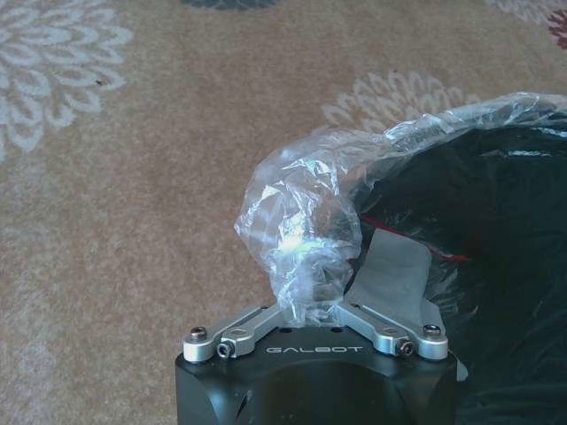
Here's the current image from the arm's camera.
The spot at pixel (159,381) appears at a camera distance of 384 mm.
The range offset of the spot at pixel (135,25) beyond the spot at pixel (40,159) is 125 mm.
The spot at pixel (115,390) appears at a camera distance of 371 mm.
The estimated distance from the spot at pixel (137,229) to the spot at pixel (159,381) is 183 mm.
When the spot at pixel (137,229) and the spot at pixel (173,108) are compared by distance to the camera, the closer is the spot at pixel (137,229).
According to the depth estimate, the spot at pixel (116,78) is 526 mm from the camera.
